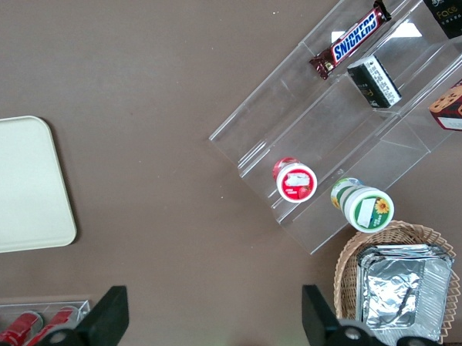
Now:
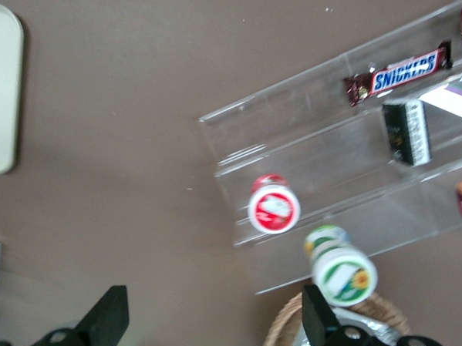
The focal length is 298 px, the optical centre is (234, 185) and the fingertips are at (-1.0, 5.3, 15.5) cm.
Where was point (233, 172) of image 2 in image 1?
[253, 168]
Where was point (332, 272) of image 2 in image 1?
[358, 210]
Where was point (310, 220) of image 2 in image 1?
[327, 180]
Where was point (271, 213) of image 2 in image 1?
[296, 187]
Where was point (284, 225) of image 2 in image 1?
[309, 191]
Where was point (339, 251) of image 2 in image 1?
[357, 192]
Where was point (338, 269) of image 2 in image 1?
[361, 206]
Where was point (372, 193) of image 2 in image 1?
[367, 141]
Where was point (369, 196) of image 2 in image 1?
[365, 143]
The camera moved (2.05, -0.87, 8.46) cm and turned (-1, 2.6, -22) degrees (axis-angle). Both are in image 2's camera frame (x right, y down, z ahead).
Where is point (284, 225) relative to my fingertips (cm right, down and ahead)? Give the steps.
Match in image 1: (309, 191)
Lens distortion: small
Without the rotation = (309, 191) rotated by (1, -2.6, 22) degrees = (288, 211)
Parallax in y = 211 − 225 = -14 px
Pixels from centre = 211 − 185 = 26 px
Depth = (focal length × move down − pixels from centre × move ahead) ÷ parallax = (298 × (-0.87) − 26 × 8.46) ÷ (-14) = (-259.26 − 219.96) ÷ (-14) = -479.22 ÷ (-14) = 34.2 cm
Right of the camera = (x − centre x) × depth ÷ focal length = (284 − 234) × 34.2 ÷ 298 = 5.7 cm
Down from the camera = (y − centre y) × depth ÷ focal length = (225 − 185) × 34.2 ÷ 298 = 4.6 cm
From the fingertips = (right, down, depth) − fingertips = (5.7, 4.6, 34.2) − (-1.0, 5.3, 15.5) = (6.7, -0.7, 18.7) cm
Is that point where the fingertips would close? no
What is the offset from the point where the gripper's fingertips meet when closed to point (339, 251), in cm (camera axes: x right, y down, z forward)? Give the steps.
Match in image 1: (357, 192)
Lens distortion: small
Without the rotation = (357, 192) rotated by (1, -2.6, 22) degrees = (331, 229)
Parallax in y = 229 − 251 = -22 px
Pixels from centre = 229 − 185 = 44 px
Depth = (focal length × move down − pixels from centre × move ahead) ÷ parallax = (298 × (-0.87) − 44 × 8.46) ÷ (-22) = (-259.26 − 372.24) ÷ (-22) = -631.5 ÷ (-22) = 28.7 cm
Right of the camera = (x − centre x) × depth ÷ focal length = (339 − 234) × 28.7 ÷ 298 = 10.1 cm
Down from the camera = (y − centre y) × depth ÷ focal length = (251 − 185) × 28.7 ÷ 298 = 6.4 cm
From the fingertips = (right, down, depth) − fingertips = (10.1, 6.4, 28.7) − (-1.0, 5.3, 15.5) = (11.1, 1.1, 13.2) cm
Is that point where the fingertips would close? no
